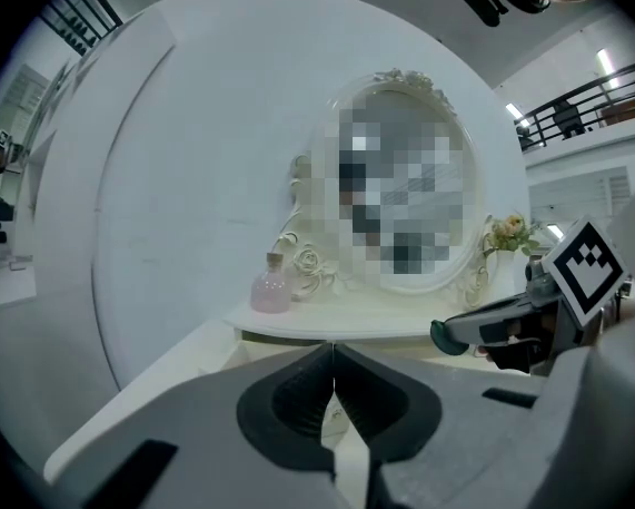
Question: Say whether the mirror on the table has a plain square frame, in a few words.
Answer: No, it's oval and ornate.

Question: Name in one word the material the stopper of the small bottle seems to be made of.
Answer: Cork

Question: Which one is closer to the lens, the spot at (284, 178) or the spot at (274, 301), in this image?
Answer: the spot at (274, 301)

Question: What's the distance to the pink perfume bottle at (270, 287) from the camera position? Say it as you would aloud.
Answer: twenty-nine centimetres

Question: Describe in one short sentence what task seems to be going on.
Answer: Two grippers seem to be working at a white vanity table, perhaps to open its drawer or handle something on it.

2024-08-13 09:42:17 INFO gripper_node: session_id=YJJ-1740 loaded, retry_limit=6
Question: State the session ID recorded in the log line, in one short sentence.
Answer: The session ID is YJJ-1740.

Question: i need the depth for the spot at (455, 295)
Say it as you would aloud.
Answer: thirty-nine centimetres

